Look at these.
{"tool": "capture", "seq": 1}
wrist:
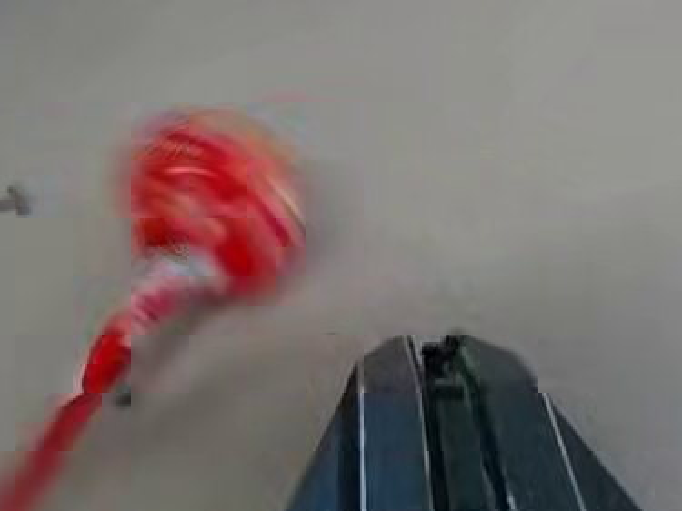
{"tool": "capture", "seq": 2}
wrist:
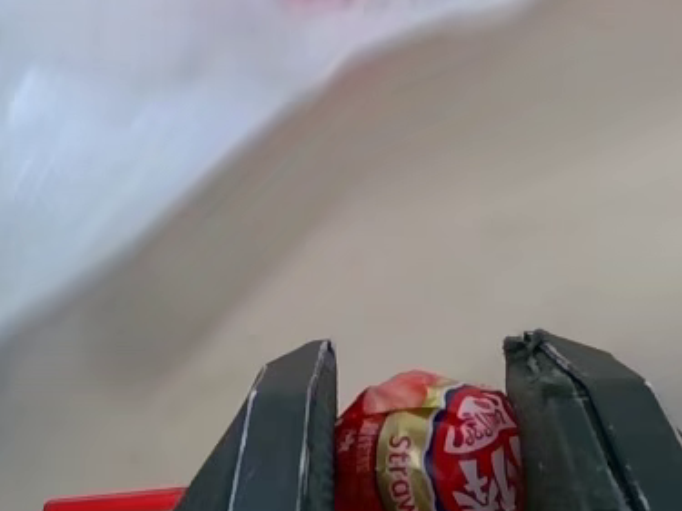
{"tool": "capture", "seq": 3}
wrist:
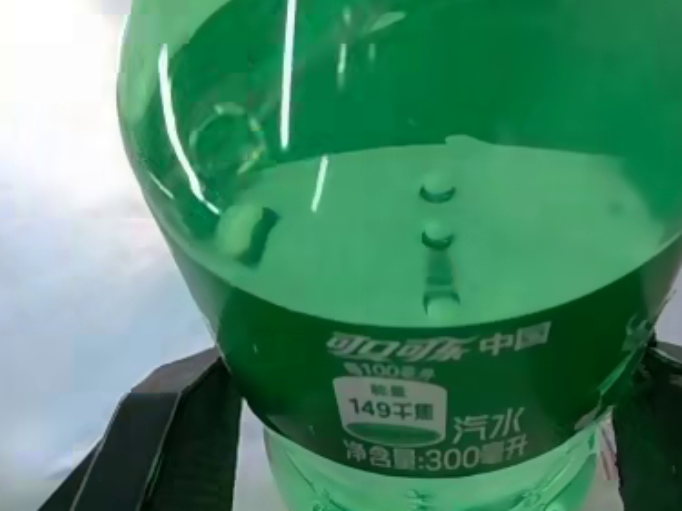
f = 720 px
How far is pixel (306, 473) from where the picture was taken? around 3.6 inches
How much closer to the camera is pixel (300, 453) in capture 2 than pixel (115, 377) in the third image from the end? 1.3 inches
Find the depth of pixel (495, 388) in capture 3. around 2.7 inches
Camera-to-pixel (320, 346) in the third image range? around 2.7 inches
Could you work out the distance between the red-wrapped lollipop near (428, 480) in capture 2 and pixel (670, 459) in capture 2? around 1.0 inches
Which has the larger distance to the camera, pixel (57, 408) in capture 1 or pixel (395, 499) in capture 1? pixel (57, 408) in capture 1
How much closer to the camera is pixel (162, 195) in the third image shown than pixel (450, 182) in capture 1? 2.1 inches
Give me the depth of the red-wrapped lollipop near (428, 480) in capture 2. around 3.0 inches
